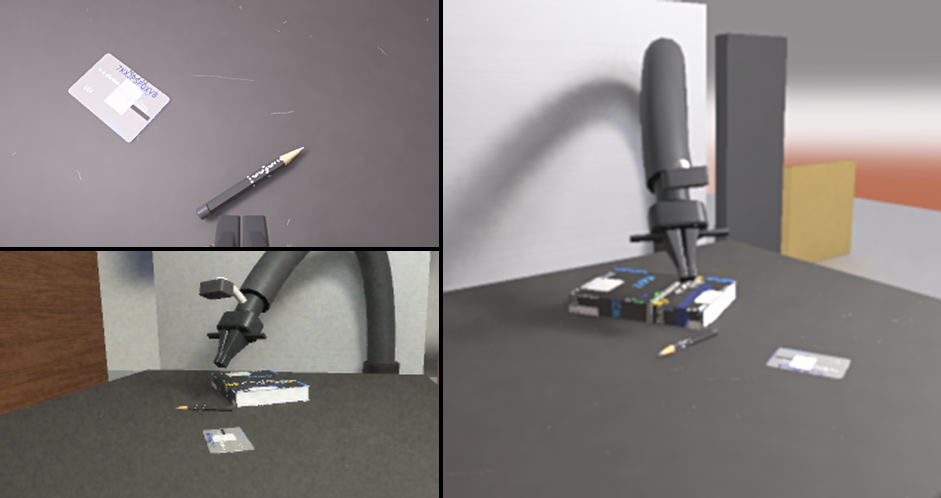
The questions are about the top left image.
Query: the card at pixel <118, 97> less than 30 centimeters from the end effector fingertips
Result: Yes.
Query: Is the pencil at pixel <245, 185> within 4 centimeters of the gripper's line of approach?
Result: Yes.
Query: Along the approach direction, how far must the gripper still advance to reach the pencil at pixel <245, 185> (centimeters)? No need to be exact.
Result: 7 centimeters.
